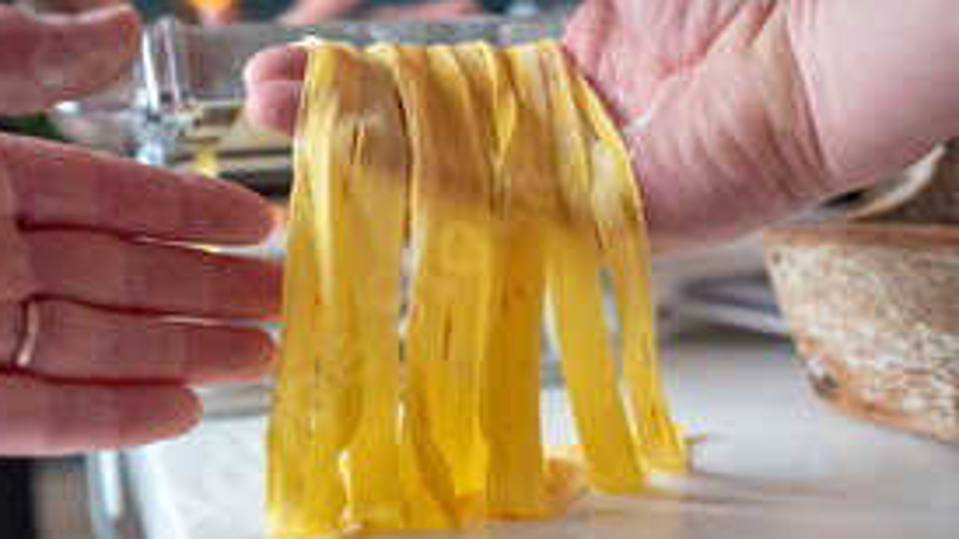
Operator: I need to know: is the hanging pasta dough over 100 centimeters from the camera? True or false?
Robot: false
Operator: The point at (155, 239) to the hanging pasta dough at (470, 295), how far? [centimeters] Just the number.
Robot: 10.2
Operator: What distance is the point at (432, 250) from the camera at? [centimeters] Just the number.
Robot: 40.6
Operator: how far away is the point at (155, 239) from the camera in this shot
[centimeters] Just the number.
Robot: 44.6
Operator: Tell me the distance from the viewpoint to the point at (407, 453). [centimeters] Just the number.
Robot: 40.8
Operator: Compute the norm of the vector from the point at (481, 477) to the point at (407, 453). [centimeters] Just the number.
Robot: 2.6
